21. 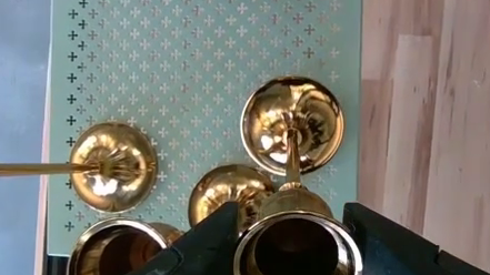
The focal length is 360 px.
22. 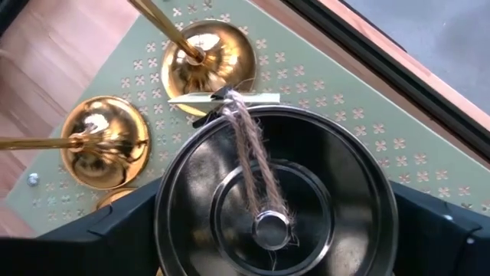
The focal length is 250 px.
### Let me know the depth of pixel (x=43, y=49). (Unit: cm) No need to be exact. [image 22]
Pixel (x=43, y=49) has a depth from the camera of 36 centimeters.

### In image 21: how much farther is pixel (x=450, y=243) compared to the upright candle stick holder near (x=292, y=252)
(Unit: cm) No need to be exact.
Measured from the camera, pixel (x=450, y=243) sits behind the upright candle stick holder near (x=292, y=252) by 26 centimeters.

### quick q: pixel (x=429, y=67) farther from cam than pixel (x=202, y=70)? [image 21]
Yes

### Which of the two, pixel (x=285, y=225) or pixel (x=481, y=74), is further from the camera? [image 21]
Of pixel (x=285, y=225) and pixel (x=481, y=74), the camera is farther from pixel (x=481, y=74).

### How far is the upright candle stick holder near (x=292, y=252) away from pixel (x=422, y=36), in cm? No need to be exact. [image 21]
In the real scene, the upright candle stick holder near (x=292, y=252) and pixel (x=422, y=36) are separated by 36 centimeters, point to point.

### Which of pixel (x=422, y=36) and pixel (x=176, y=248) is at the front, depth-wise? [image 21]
Between pixel (x=422, y=36) and pixel (x=176, y=248), the one more in the foreground is pixel (x=176, y=248).

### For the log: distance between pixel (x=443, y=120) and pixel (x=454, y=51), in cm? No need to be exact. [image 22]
The distance of pixel (x=443, y=120) from pixel (x=454, y=51) is about 107 centimeters.

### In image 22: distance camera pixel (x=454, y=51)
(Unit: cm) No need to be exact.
From the lens, pixel (x=454, y=51) is about 104 centimeters away.

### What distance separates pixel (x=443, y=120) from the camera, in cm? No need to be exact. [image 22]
The range from the camera to pixel (x=443, y=120) is 27 centimeters.

